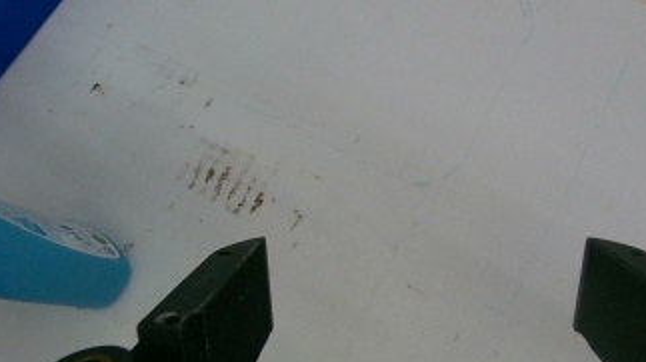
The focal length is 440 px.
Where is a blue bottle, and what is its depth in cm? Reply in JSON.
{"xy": [35, 259], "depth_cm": 23.7}
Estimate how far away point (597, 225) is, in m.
0.282
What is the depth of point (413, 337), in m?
0.281
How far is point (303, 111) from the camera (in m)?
0.327
